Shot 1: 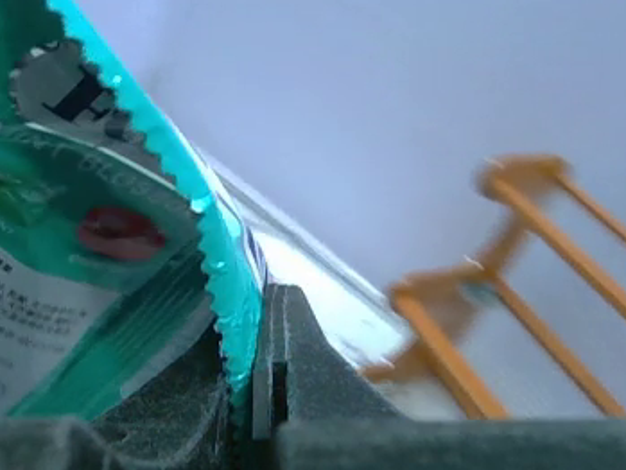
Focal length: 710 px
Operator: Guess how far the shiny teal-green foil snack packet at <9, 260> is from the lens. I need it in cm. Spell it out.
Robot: Seventeen centimetres.
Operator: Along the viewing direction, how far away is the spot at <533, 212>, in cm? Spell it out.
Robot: Fifty-seven centimetres.
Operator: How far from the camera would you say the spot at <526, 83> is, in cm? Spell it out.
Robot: Seventy-one centimetres.
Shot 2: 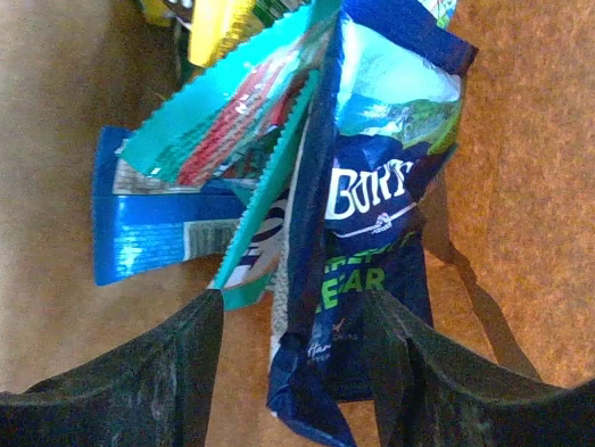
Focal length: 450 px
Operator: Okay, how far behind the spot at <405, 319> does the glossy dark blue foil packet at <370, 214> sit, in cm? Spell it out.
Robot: Six centimetres.
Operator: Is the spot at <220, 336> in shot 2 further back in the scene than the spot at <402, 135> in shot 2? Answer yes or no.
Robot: No.
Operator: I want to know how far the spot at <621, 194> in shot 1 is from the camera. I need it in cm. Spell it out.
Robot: Sixty-nine centimetres.
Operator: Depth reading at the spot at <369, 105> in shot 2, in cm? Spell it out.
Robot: Fifteen centimetres.
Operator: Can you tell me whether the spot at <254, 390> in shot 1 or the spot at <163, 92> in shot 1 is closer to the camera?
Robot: The spot at <254, 390> in shot 1.
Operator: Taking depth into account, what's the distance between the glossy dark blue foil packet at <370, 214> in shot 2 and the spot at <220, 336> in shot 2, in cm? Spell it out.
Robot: Seven centimetres.
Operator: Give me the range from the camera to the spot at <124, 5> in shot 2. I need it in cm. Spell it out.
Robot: Twenty centimetres.
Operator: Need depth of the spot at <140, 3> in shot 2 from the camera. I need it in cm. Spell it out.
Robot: Twenty centimetres.
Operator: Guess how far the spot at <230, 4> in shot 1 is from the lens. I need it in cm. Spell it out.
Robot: Ninety-two centimetres.
